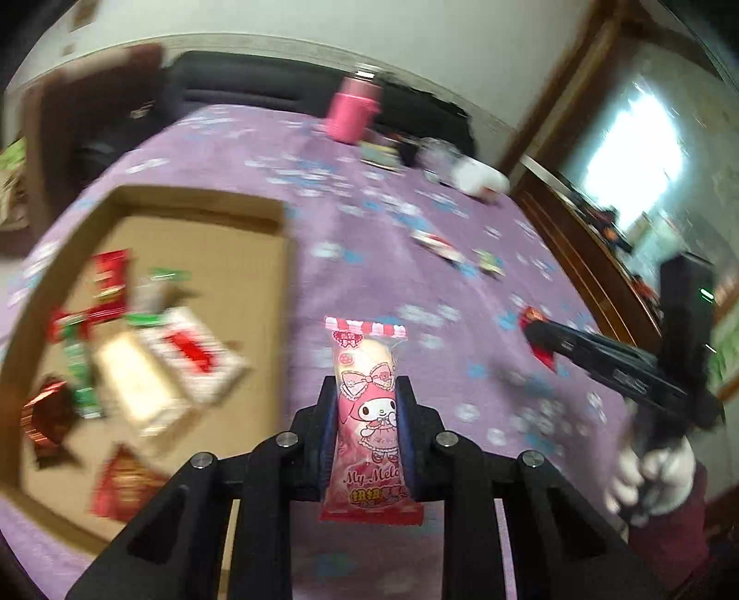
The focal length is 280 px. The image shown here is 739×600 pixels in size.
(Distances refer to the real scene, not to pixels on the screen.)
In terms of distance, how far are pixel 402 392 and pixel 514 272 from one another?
1.422ft

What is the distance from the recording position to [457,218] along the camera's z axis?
486mm

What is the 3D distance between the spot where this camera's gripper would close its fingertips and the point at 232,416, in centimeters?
9.6

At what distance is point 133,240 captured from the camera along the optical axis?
0.664 feet

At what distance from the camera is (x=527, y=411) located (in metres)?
0.26

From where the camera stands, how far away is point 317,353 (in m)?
0.22

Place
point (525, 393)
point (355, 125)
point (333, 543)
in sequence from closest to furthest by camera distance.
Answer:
point (333, 543)
point (525, 393)
point (355, 125)

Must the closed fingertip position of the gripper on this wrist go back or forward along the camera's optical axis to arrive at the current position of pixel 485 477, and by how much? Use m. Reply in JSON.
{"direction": "back", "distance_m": 0.073}

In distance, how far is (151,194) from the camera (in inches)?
8.32

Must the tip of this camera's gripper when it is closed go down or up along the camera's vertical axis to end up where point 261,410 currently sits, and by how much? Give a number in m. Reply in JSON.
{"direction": "down", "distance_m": 0.031}

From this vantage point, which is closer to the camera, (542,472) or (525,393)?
(542,472)

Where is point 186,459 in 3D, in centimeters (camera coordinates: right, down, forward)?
(-10.8, 9.0, 12.8)

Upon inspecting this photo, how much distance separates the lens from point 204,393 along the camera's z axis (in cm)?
15.2

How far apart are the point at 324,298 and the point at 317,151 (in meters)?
0.35

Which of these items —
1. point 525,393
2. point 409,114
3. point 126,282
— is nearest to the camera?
point 126,282

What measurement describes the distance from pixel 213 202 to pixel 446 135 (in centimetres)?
157.9

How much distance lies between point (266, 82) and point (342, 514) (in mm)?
1606

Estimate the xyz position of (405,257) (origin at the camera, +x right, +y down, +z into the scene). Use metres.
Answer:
(0.047, -0.064, 0.339)

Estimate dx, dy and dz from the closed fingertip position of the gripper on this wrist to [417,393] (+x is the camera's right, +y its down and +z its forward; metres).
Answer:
(0.043, 0.035, 0.098)

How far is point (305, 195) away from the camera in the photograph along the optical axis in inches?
13.58

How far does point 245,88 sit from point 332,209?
1.32m

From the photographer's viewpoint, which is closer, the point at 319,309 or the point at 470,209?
the point at 319,309

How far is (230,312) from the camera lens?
8.07 inches

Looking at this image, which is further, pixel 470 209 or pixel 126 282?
pixel 470 209

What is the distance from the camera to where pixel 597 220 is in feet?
2.96

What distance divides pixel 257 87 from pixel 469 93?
4.162ft

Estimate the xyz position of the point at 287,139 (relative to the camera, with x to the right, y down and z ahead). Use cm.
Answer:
(-14.9, -32.3, 45.3)
